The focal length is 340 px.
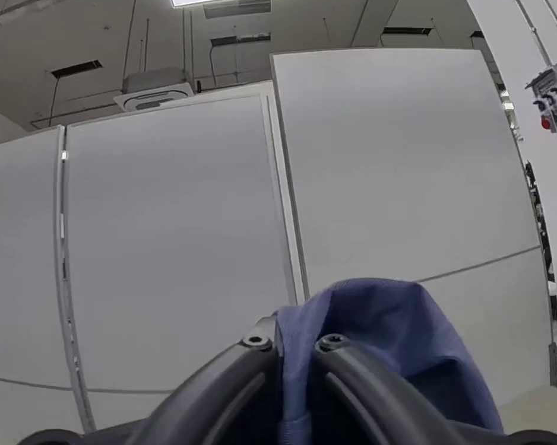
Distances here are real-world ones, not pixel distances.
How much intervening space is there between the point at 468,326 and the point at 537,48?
1928mm

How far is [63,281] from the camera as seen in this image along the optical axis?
4.277 ft

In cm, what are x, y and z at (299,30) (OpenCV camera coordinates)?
(41.7, -399.1, 626.3)

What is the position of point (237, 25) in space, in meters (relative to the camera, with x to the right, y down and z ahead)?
(-0.856, -3.853, 5.867)

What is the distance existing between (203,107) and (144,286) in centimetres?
81.2

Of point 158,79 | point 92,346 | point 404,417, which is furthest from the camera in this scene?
point 158,79

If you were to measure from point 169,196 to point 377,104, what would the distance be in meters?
1.008

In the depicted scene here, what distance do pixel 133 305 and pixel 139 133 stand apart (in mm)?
751

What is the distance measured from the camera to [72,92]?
22.400 ft

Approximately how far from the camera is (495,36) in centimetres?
203.1

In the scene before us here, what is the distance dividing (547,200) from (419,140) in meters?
1.368

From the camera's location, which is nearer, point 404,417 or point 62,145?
point 404,417

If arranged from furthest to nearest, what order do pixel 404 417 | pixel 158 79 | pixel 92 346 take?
pixel 158 79 > pixel 92 346 > pixel 404 417

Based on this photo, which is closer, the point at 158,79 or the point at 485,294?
the point at 485,294

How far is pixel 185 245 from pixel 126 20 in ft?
18.899

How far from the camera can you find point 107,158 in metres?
1.385

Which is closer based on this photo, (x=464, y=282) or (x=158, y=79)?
(x=464, y=282)

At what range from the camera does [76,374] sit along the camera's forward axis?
4.090 feet

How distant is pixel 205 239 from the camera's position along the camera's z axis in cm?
134.4

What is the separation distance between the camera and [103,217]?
53.19 inches

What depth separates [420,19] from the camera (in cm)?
594.3

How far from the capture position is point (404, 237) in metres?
1.342

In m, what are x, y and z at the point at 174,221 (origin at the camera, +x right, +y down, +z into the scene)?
(-0.429, 0.002, 1.353)
